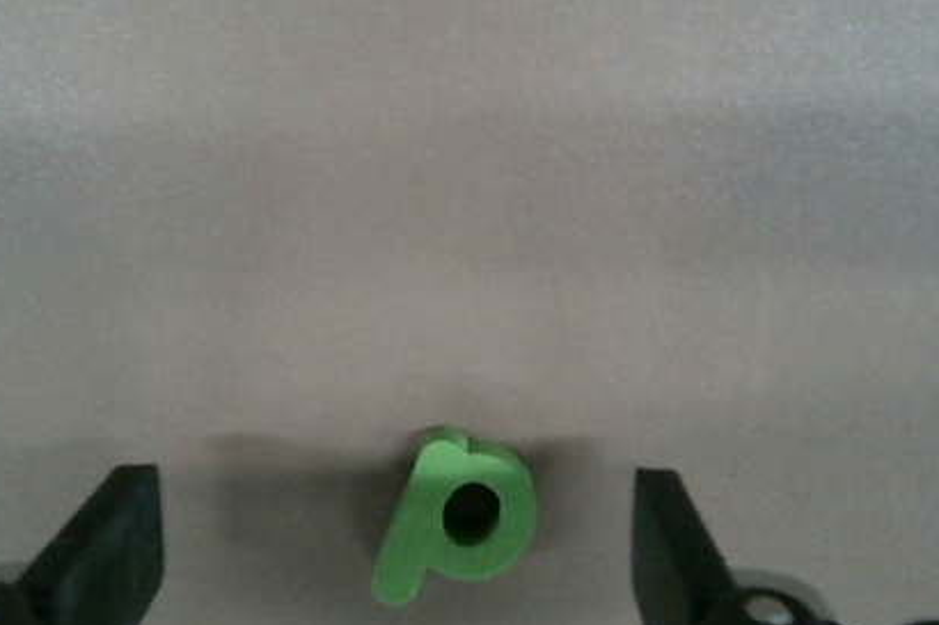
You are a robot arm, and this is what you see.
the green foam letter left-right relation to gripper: right
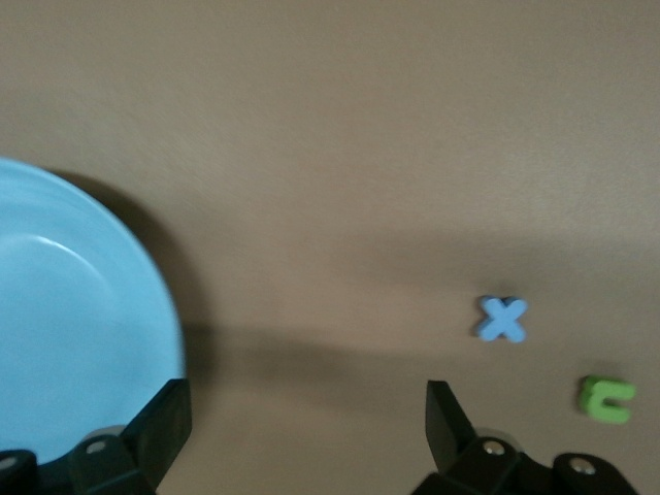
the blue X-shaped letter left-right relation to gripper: right
